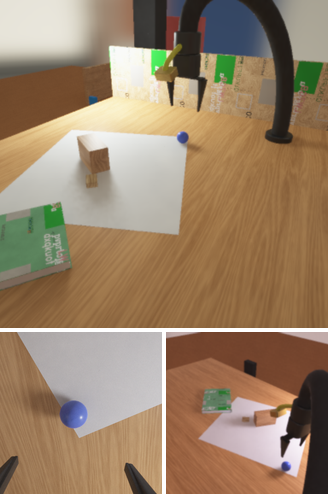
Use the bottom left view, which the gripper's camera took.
Distance and direction, both horizontal and vertical, from the gripper's aim to the ball?
0.001 m right and 0.012 m up.
What advance is still needed to bring the fingertips level with the ball?
0.077 m.
